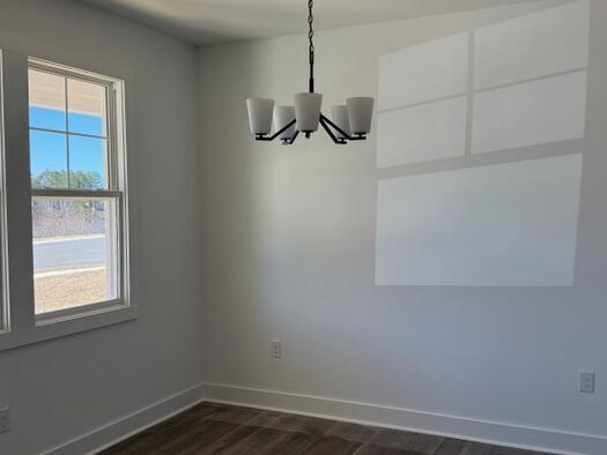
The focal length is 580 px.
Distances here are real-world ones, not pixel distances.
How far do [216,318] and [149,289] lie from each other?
2.22ft

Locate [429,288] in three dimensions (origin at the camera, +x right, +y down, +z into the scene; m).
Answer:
(0.81, 0.39, 3.73)

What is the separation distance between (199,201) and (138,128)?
32.0 inches

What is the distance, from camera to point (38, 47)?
311cm

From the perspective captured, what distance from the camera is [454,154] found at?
3.62m

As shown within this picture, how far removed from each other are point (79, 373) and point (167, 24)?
2262mm

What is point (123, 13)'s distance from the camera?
11.7 ft

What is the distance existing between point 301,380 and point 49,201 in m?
2.07

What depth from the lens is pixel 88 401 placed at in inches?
136

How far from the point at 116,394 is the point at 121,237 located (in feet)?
3.24

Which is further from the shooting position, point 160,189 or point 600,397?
point 160,189

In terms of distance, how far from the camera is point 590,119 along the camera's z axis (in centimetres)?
332

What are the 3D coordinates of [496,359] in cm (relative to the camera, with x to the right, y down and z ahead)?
(119, 81, 357)

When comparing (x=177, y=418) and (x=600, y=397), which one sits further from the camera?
(x=177, y=418)

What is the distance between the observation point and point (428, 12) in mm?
3590

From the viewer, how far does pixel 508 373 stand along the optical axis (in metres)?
3.54

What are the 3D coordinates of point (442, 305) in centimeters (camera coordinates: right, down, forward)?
(88, 50, 370)

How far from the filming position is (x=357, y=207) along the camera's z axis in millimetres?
3910

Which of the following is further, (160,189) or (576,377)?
(160,189)

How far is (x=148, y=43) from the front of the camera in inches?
153

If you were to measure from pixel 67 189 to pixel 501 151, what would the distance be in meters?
2.56
